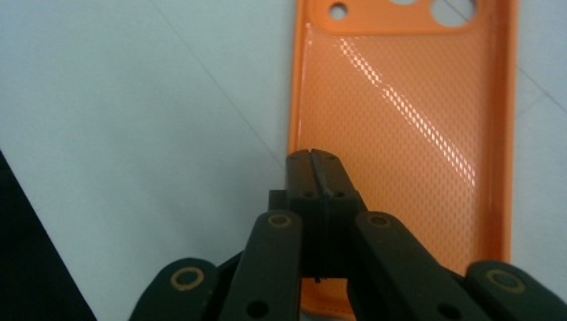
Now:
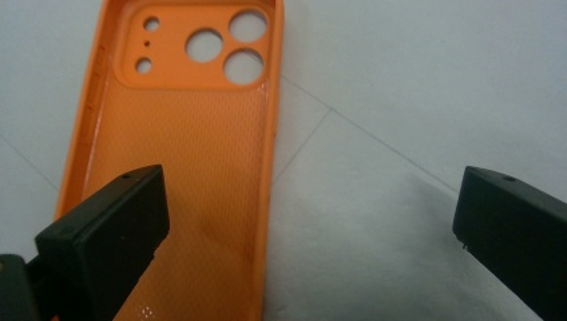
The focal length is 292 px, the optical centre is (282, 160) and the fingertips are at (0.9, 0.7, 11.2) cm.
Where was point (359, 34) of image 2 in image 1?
out of view
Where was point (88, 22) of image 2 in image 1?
out of view
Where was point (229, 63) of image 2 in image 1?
[433, 4]
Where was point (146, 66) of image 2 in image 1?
[340, 11]
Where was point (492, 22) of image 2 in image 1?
out of view
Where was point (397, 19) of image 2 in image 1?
out of view
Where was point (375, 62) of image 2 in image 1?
out of view
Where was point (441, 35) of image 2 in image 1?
out of view
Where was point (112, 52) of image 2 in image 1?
[306, 0]
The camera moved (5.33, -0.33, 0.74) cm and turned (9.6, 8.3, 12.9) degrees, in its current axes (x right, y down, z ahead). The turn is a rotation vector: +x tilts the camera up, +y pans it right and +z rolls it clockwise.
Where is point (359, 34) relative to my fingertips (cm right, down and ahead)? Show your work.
Same point in image 1: out of view, so can't triangulate
Depth by eye ≈ 12.2 cm
Right of the camera = (x - centre x) × depth / focal length = (359 - 282) × 12.2 / 292 = 3.2 cm
Down from the camera = (y - centre y) × depth / focal length = (34 - 160) × 12.2 / 292 = -5.3 cm
Offset = (right, down, depth) - fingertips = (3.2, -5.3, 12.2) - (0.9, 0.7, 11.2) = (2.3, -6.0, 1.0) cm
Would the fingertips close on that exact spot? no
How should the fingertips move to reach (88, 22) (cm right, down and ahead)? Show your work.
Same point in image 1: out of view, so can't triangulate
Depth by eye ≈ 13.5 cm
Right of the camera ≈ -9.1 cm
Down from the camera ≈ -6.5 cm
Offset = (right, down, depth) - fingertips = (-9.1, -6.5, 13.5) - (0.9, 0.7, 11.2) = (-10.0, -7.2, 2.3) cm
Would the fingertips close on that exact spot? no
